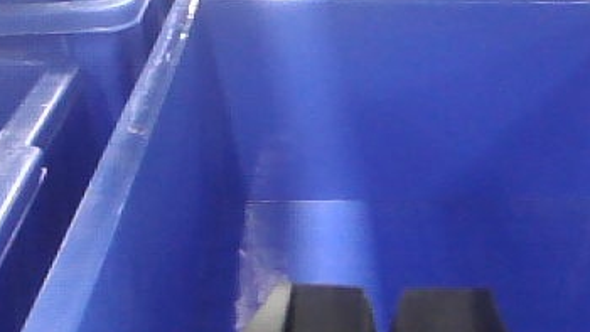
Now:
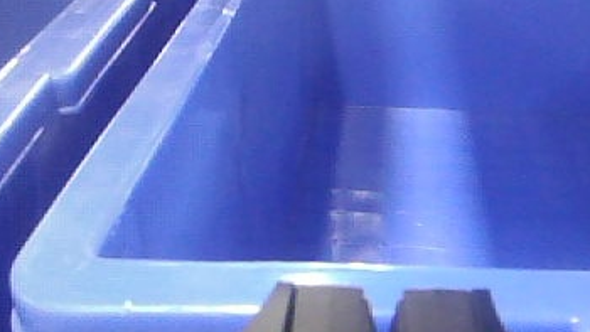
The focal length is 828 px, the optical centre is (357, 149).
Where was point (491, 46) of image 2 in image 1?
[388, 140]
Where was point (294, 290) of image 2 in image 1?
on the gripper
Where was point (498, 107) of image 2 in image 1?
[397, 195]
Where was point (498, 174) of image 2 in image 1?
[396, 273]
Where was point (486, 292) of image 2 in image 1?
on the gripper
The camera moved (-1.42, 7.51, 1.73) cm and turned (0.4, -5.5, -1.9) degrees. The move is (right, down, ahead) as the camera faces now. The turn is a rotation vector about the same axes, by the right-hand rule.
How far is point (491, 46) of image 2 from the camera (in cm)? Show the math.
Same point in image 1: (388, 140)
Lens distortion: small
With the camera's turn undone = (388, 140) rotated by (-0.4, 5.5, 1.9) degrees = (468, 148)
Shift in y = 148 − 46 = 102 px
Pixels from centre = 148 − 149 = -1 px
Depth = (focal length × move down − pixels from centre × move ahead) / shift = (828 × 7.51 − (-1) × 1.73) / 102 = (6218.28 − (-1.73)) / 102 = 6220.01 / 102 = 61.0 cm
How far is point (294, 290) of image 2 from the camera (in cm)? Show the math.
Same point in image 1: it moves with the camera, so can't triangulate
Depth by eye ≈ 12.1 cm
